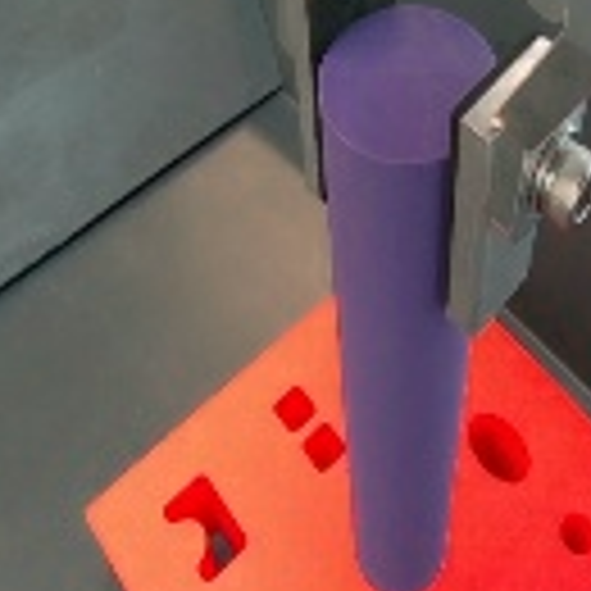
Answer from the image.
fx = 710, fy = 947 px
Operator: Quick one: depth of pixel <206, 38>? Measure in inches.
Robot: 22.9in.
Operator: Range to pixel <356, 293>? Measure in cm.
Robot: 14.4cm.
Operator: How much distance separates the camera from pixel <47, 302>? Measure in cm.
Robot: 51.0cm.
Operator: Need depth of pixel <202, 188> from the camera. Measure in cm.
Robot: 55.3cm.
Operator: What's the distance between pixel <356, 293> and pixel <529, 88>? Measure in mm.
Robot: 48mm.
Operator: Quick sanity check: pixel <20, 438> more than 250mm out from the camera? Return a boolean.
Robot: True
